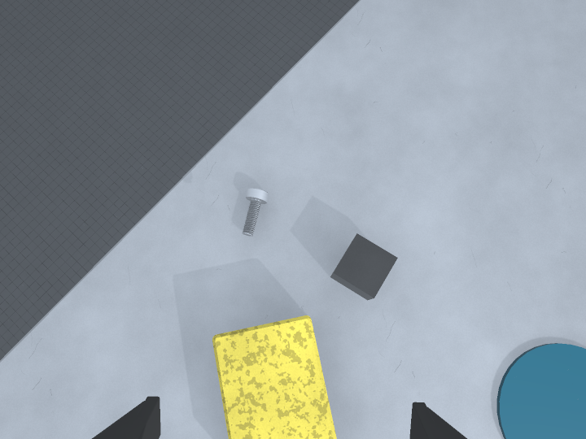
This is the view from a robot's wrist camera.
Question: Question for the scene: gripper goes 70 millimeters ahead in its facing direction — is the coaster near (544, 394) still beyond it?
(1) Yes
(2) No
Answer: 1

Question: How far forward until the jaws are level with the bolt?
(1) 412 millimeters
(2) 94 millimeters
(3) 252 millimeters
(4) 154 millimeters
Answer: 4

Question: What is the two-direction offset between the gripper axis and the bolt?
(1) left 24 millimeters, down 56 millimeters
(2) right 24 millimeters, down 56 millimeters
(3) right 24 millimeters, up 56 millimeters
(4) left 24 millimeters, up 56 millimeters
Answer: 4

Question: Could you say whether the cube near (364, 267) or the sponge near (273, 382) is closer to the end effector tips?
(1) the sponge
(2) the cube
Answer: 1

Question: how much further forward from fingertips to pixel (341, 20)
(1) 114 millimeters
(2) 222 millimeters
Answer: 2

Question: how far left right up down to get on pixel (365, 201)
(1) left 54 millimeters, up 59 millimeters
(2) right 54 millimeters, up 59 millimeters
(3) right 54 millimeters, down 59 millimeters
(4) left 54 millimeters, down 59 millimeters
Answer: 2

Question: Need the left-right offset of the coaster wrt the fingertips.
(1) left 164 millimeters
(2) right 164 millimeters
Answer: 2

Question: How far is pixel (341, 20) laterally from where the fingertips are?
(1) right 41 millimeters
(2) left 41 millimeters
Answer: 1

